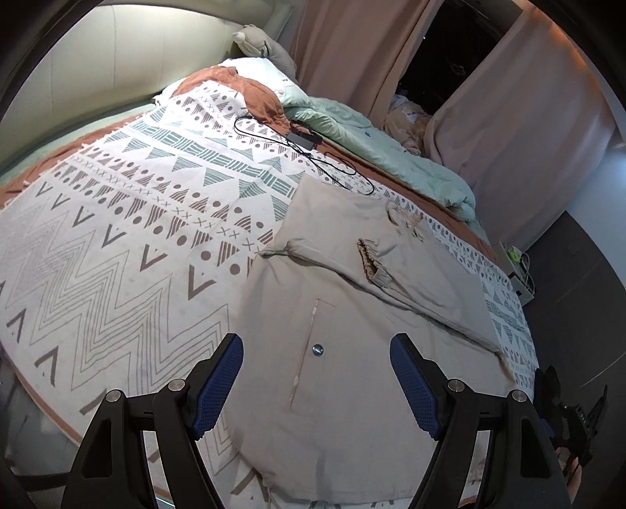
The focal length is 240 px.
When you look at this picture and think about how far things are from the camera, which would you say is nearer, the large beige jacket at (352, 329) or the mint duvet at (391, 156)?
The large beige jacket
The metal snap at (316, 349) and the collar at (405, 217): which one is nearer to the camera?
The metal snap
Check which of the rust blanket at (250, 93) and the patterned bedspread at (117, 255) is farther from the camera.
The rust blanket
Estimate the real-world distance between the surface at (389, 111) and the collar at (405, 217). Measure in meters.
About 1.010 m
